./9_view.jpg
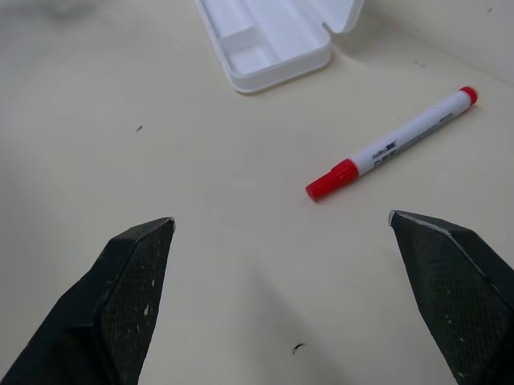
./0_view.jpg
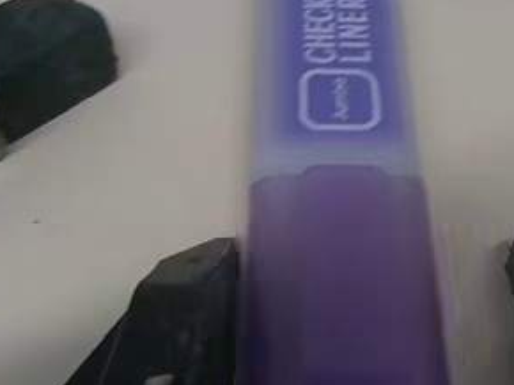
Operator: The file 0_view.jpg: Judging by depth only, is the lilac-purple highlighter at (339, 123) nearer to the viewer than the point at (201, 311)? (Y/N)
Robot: N.
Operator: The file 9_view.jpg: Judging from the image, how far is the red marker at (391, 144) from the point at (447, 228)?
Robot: 0.133 m.
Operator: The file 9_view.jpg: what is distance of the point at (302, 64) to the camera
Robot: 0.253 m.
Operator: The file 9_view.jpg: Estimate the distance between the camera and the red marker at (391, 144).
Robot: 0.196 m.
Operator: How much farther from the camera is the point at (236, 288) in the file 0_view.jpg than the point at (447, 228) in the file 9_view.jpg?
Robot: 0.025 m.
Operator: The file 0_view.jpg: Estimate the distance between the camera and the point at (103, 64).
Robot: 0.126 m.
